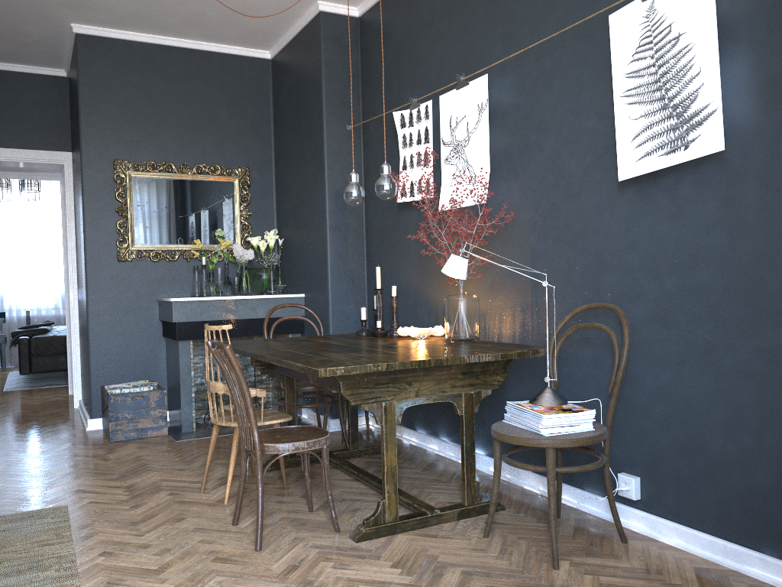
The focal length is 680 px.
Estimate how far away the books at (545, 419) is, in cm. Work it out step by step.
Edge pixels: (506, 415), (594, 415)
Real size ≈ 34.5 cm
Size in pixels = 594 − 506 = 88 px
Depth = focal length × real size / size in pixels = 680 × 34.5 / 88 = 266.6 cm
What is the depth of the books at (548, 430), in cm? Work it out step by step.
Edge pixels: (504, 422), (594, 428)
Real size ≈ 35.2 cm
Size in pixels = √((594 − 504)² + (428 − 422)²) = 90 px
Depth = focal length × real size / size in pixels = 680 × 35.2 / 90 = 266.0 cm
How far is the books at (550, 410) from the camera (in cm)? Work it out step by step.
Edge pixels: (505, 406), (594, 412)
Real size ≈ 34.8 cm
Size in pixels = √((594 − 505)² + (412 − 406)²) = 89 px
Depth = focal length × real size / size in pixels = 680 × 34.8 / 89 = 265.9 cm
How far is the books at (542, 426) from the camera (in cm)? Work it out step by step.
Edge pixels: (504, 421), (593, 427)
Real size ≈ 35.1 cm
Size in pixels = √((593 − 504)² + (427 − 421)²) = 89 px
Depth = focal length × real size / size in pixels = 680 × 35.1 / 89 = 268.2 cm
